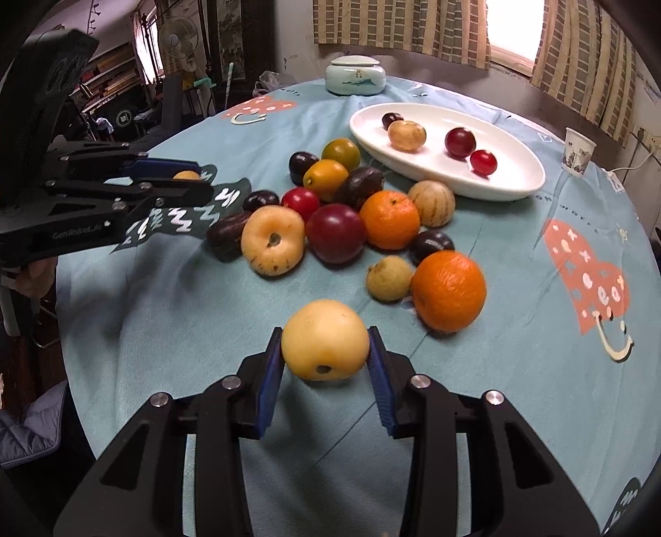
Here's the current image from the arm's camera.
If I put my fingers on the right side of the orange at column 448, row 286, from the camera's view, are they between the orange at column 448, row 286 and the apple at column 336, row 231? No
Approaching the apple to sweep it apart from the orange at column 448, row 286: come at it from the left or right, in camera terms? Right
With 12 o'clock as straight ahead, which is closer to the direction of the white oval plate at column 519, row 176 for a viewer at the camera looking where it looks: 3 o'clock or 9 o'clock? 3 o'clock
